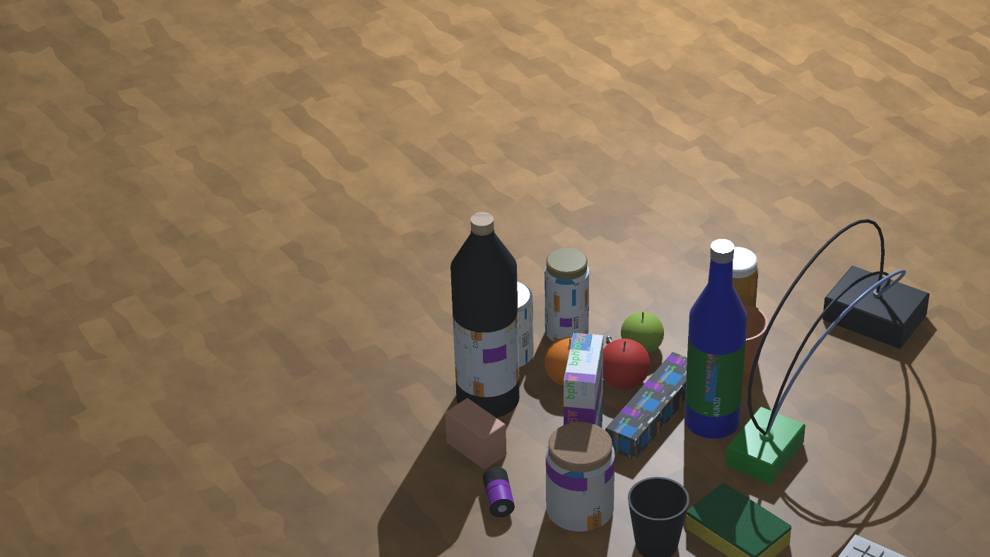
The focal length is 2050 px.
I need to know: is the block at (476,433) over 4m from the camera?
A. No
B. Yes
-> A
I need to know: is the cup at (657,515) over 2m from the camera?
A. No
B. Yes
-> B
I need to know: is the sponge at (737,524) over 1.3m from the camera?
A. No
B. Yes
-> B
